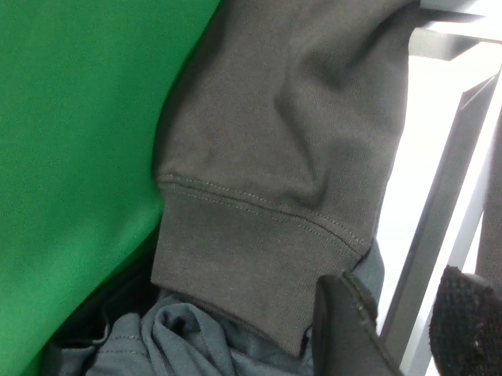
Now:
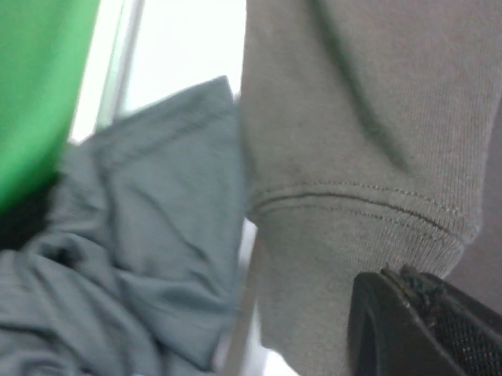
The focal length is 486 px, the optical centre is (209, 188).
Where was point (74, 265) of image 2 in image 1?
[189, 338]
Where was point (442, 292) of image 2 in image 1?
on the gripper
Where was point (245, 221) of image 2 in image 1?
hidden
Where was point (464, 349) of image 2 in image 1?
on the gripper
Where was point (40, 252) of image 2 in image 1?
[161, 320]
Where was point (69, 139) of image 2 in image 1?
hidden
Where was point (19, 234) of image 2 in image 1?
[137, 297]
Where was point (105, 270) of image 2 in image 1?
[217, 347]
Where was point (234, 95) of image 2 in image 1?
hidden
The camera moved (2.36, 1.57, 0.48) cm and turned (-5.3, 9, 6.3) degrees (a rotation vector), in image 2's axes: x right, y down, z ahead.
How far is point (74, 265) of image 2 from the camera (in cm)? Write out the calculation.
Same point in image 1: (189, 338)
Lens distortion: small
Without the rotation = (189, 338) rotated by (5.3, -9, -6.3) degrees = (127, 297)
Shift in x = 127 - 74 = 53 px
Pixels from centre = 127 - 209 = -82 px
Depth = (focal length · move right - pixels from centre · move ahead) / shift = (486 · 2.36 - (-82) · 0.48) / 53 = (1146.96 - (-39.36)) / 53 = 1186.32 / 53 = 22.4 cm
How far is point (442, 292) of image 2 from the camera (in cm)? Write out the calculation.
Same point in image 1: it moves with the camera, so can't triangulate
Depth by eye ≈ 10.3 cm
